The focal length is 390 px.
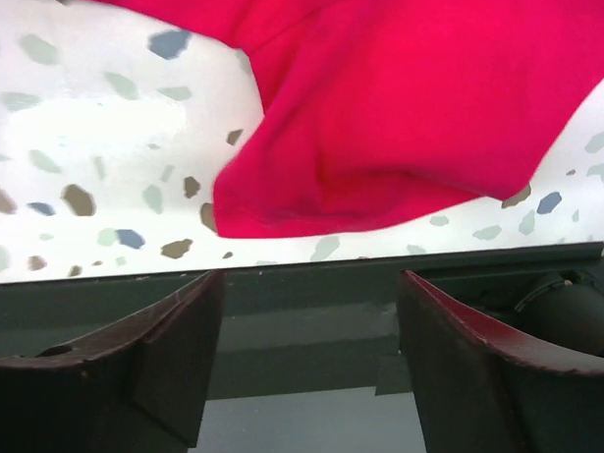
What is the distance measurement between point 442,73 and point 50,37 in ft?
0.58

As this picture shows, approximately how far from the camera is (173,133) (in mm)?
195

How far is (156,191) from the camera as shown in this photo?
0.686ft

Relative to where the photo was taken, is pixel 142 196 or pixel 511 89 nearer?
pixel 511 89

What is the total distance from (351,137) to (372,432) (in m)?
0.25

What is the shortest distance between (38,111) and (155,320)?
150mm

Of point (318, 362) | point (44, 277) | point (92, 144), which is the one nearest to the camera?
point (92, 144)

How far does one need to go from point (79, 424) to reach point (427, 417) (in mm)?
90

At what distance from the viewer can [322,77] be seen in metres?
0.18

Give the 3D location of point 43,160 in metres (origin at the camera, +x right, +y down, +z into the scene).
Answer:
(-0.130, -0.033, 0.198)

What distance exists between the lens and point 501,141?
20.1cm

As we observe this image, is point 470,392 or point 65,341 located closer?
point 470,392

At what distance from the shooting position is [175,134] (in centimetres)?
19.5

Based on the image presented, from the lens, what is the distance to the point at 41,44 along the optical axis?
0.567 ft

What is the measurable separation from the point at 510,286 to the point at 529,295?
0.01m

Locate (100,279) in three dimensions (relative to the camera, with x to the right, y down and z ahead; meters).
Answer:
(-0.121, 0.032, 0.234)

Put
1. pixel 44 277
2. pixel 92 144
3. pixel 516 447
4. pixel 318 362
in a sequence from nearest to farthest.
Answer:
pixel 516 447 < pixel 92 144 < pixel 44 277 < pixel 318 362

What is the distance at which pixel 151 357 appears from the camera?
0.275 ft

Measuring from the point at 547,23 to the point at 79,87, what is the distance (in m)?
0.22

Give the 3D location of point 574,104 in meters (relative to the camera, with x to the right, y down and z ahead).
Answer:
(0.142, -0.064, 0.196)

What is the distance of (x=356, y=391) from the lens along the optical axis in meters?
0.29

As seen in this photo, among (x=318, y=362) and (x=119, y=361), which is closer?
(x=119, y=361)

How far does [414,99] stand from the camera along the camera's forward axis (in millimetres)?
189
